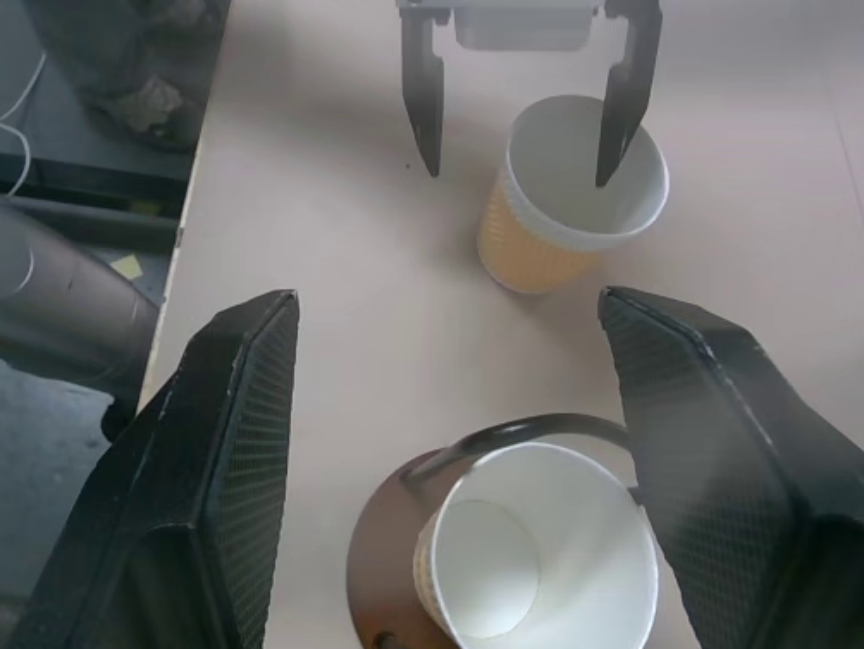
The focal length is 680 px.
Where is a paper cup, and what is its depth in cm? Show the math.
Pixel: (529, 238)
Edge pixels: (500, 176), (649, 226)
Span in pixels = sqrt((649 - 500)**2 + (226 - 176)**2) = 157 px
True span ~ 6.3 cm
Distance from the camera = focal length * true span / span in pixels = 680 * 6.3 / 157 = 27.3 cm
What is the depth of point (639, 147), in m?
0.291
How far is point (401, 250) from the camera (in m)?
0.353
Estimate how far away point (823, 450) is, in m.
0.064
